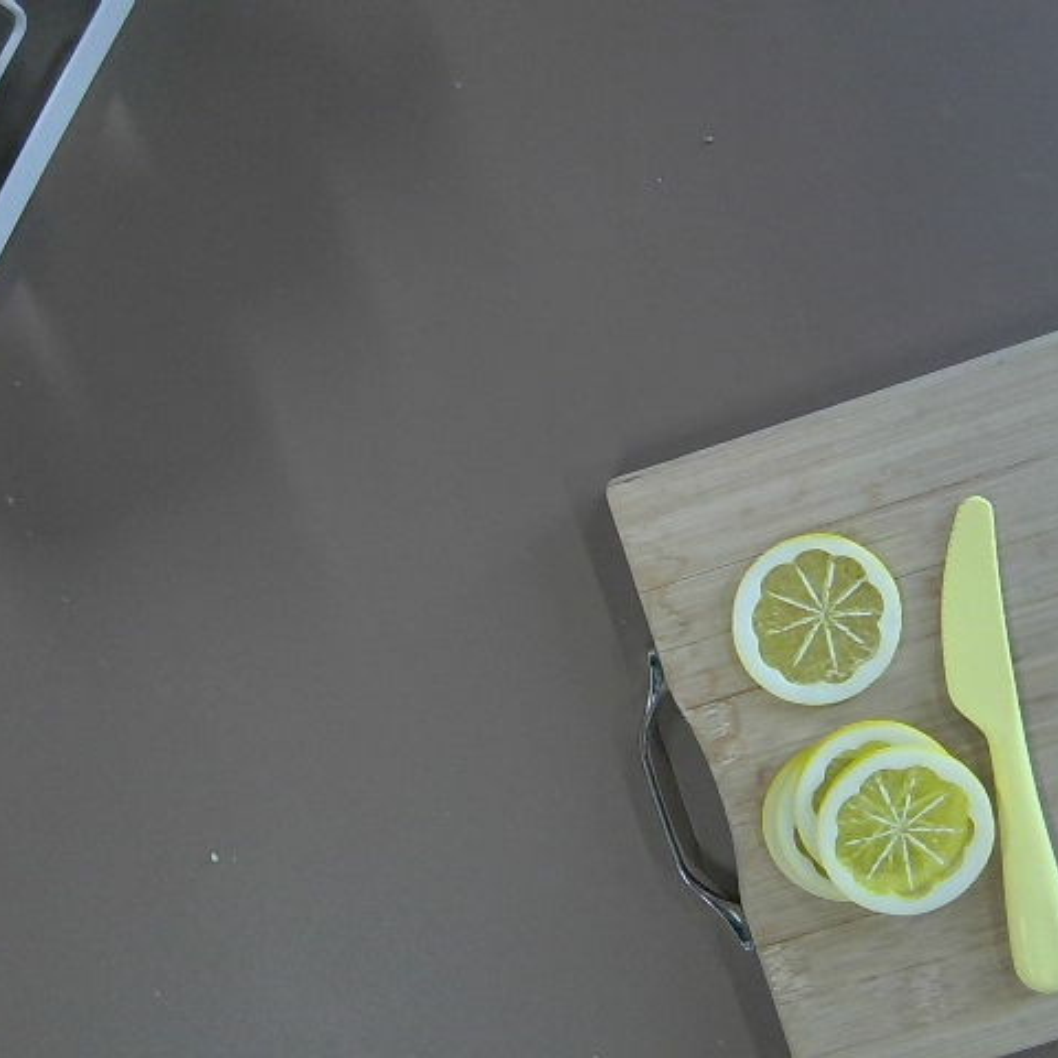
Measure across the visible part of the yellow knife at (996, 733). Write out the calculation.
True size ≈ 16.5 cm
Edges: (954, 518), (1046, 990)
Apparent size = √((1046 − 954)² + (990 − 518)²) = 481 px
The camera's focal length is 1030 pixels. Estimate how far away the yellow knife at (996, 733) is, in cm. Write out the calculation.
Depth = focal length × true size / apparent size = 1030 × 16.5 / 481 = 35.3 cm
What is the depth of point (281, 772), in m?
0.38
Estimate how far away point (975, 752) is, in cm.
35.5
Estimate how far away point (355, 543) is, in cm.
37.6
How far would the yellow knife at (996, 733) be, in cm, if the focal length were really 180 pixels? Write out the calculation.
Depth = focal length × true size / apparent size = 180 × 16.5 / 481 = 6.2 cm
